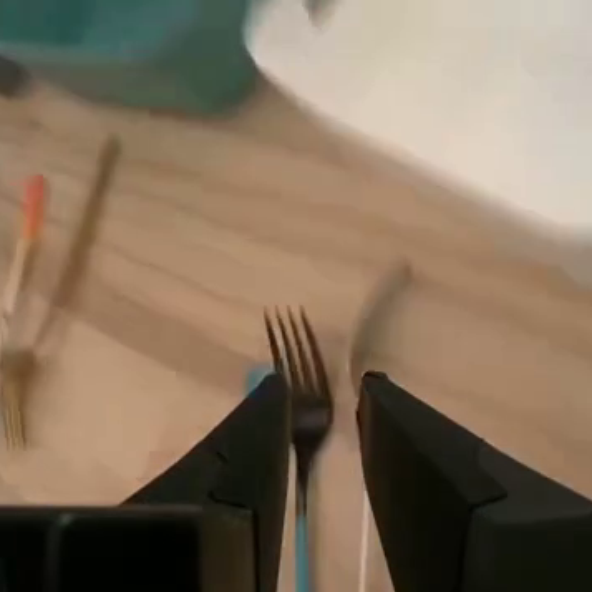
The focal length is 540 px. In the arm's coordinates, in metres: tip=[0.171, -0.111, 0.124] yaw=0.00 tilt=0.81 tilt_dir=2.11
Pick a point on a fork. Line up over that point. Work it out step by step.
Fork: pixel (294, 355)
Spot straight below the gripper: (460, 435)
Error right in the image ≈ -0.075 m
Error up in the image ≈ 0.041 m
Image right, in the arm's axes = (cos(yaw), sin(yaw)) = (cos(0.00), sin(0.00)) = (1.000, 0.000)
Image up, in the arm's axes = (-sin(yaw), cos(yaw)) = (0.000, 1.000)
Move = error right × image right + error up × image up = -0.075 × (1.000, 0.000) + 0.041 × (0.000, 1.000) = (-0.075, 0.041) m
Goal = tip + move = (0.171, -0.111) + (-0.075, 0.041) = (0.096, -0.070) m
Length of the move = √((-0.075)² + 0.041²) = 0.085 m
Lined up already (within 0.02 m)? 0.085 ≥ 0.02, so no
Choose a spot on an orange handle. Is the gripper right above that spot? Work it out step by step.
Orange handle: pixel (37, 183)
Spot straight below the gripper: (460, 435)
Error right in the image ≈ -0.288 m
Error up in the image ≈ 0.193 m
Image right, in the arm's axes = (cos(yaw), sin(yaw)) = (cos(0.00), sin(0.00)) = (1.000, 0.000)
Image up, in the arm's axes = (-sin(yaw), cos(yaw)) = (0.000, 1.000)
Move = error right × image right + error up × image up = -0.288 × (1.000, 0.000) + 0.193 × (0.000, 1.000) = (-0.288, 0.193) m
Goal = tip + move = (0.171, -0.111) + (-0.288, 0.193) = (-0.117, 0.082) m
Length of the move = √((-0.288)² + 0.193²) = 0.347 m
Lined up (within 0.02 m)? 0.347 ≥ 0.02, so no
